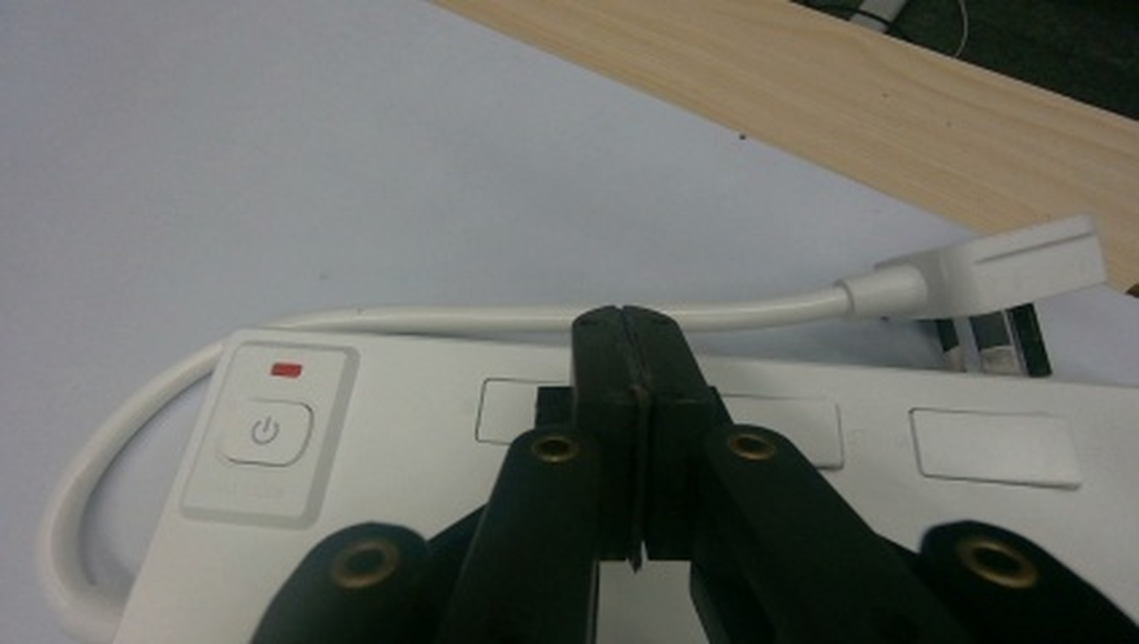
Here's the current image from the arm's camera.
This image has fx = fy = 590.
Looking at this photo, what's the depth of the power button? Report lengths in centimetres. Roughly is fine. Leave out the unit.
12
what length is the power button
Report lengths in centimetres. Roughly is fine. Leave out the unit.
2
